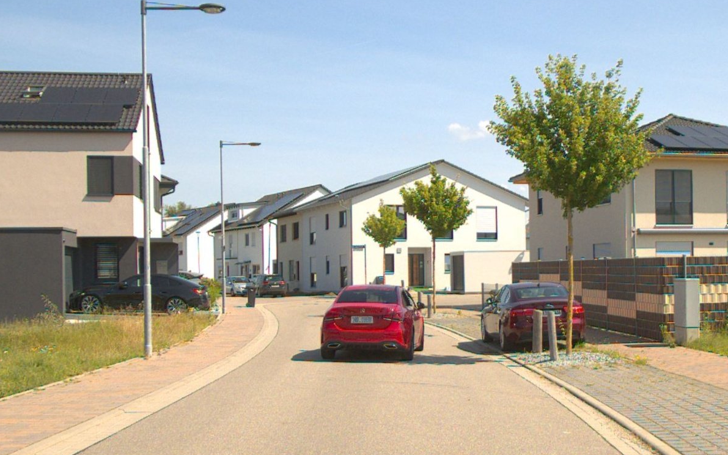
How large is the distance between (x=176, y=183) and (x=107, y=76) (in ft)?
41.4

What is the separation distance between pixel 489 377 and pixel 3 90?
29494 mm

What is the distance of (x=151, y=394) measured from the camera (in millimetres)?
12891

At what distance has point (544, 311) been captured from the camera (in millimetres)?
20688

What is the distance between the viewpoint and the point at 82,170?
120 ft

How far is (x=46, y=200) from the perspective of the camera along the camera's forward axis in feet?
119

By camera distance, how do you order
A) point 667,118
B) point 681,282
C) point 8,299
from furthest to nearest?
point 667,118
point 8,299
point 681,282

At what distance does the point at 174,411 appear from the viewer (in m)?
11.5

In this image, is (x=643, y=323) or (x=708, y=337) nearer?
(x=708, y=337)

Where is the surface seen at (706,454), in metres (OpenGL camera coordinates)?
(2.97, -1.87, -8.30)

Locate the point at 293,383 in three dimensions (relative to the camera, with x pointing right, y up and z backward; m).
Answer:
(-1.04, -2.21, -14.69)

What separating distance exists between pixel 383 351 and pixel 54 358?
5900mm

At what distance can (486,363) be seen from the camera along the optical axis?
61.8ft

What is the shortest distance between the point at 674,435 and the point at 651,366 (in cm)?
737

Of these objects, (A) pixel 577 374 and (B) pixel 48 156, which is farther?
(B) pixel 48 156

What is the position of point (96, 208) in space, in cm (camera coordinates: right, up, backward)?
(-962, 62, -3644)

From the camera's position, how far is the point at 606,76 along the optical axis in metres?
19.0

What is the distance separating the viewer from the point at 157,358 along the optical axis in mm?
18909

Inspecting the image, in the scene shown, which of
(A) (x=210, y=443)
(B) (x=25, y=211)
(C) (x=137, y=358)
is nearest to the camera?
(A) (x=210, y=443)

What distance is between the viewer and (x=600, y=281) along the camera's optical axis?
26826 millimetres

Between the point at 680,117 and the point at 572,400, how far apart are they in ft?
112

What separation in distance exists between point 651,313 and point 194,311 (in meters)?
14.3

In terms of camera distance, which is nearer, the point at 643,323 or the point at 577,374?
the point at 577,374
